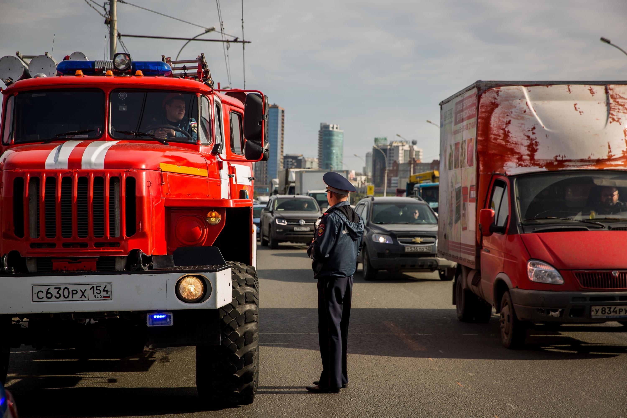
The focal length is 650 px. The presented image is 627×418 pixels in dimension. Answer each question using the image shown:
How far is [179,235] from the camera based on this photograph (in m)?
5.34

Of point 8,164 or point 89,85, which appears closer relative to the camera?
point 8,164

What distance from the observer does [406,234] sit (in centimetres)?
1398

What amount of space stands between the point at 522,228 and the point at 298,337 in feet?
9.84

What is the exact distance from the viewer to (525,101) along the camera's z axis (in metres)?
8.14

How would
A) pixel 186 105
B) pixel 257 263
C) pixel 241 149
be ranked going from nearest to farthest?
pixel 186 105
pixel 241 149
pixel 257 263

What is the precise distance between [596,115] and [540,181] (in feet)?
3.65

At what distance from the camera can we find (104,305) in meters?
4.43

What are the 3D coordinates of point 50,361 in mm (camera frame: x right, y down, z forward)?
(-2755, 1595, 6809)

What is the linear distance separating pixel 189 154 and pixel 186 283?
5.84 ft

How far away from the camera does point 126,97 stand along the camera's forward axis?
243 inches

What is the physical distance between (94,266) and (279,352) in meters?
2.97

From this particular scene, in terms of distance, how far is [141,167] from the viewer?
5051mm

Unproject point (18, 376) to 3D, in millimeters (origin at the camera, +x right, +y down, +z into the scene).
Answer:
(-2774, 1576, 6113)

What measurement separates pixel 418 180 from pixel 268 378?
1418 inches

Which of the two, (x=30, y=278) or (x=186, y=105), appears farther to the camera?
(x=186, y=105)

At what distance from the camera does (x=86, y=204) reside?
484 centimetres

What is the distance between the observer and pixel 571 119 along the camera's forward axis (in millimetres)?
7977

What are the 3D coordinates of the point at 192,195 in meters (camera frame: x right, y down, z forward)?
(-1.06, -0.12, 5.66)

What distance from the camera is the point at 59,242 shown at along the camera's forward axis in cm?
482

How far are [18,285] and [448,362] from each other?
4348 mm

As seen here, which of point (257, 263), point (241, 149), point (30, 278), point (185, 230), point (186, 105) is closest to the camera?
point (30, 278)
